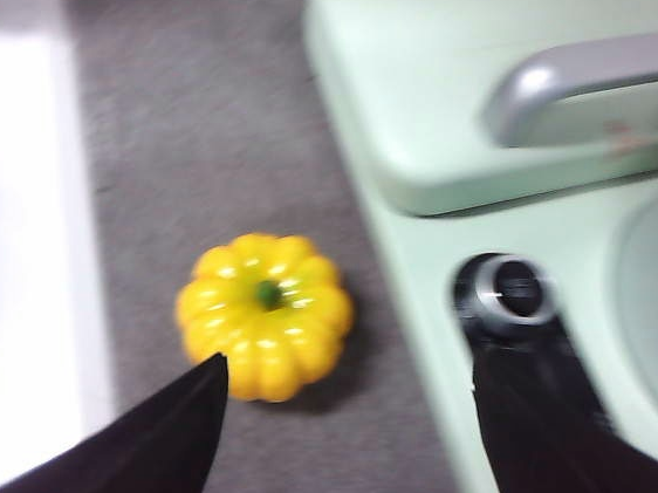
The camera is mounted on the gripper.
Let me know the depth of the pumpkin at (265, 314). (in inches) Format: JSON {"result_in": 9.5}
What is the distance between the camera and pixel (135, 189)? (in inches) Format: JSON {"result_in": 12.7}
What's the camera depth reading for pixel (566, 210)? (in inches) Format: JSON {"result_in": 10.5}
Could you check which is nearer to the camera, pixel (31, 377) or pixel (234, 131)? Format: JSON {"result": "pixel (31, 377)"}
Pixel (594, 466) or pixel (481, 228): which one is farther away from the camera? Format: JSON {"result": "pixel (481, 228)"}
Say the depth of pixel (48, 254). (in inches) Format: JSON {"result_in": 11.8}
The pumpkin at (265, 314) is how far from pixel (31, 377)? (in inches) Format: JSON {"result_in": 5.0}
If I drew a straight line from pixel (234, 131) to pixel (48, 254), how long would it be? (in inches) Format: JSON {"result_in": 5.1}
